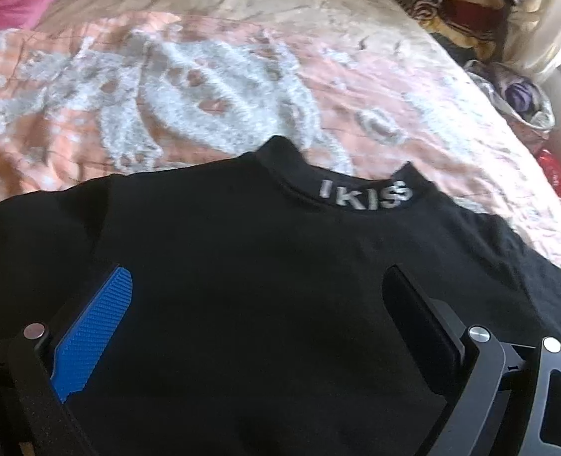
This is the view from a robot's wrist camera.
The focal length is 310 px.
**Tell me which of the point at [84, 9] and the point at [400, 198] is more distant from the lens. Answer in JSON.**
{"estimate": "point at [84, 9]"}

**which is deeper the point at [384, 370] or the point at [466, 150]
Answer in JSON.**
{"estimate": "point at [466, 150]"}

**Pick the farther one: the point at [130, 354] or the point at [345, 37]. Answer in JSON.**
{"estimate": "point at [345, 37]"}

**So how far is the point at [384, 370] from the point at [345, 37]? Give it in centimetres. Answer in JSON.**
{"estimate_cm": 55.6}

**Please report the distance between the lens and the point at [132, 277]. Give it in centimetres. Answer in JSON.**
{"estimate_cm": 15.0}

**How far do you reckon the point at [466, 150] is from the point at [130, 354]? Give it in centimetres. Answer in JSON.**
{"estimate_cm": 43.0}

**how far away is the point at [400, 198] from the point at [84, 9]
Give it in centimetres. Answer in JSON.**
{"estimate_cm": 57.5}

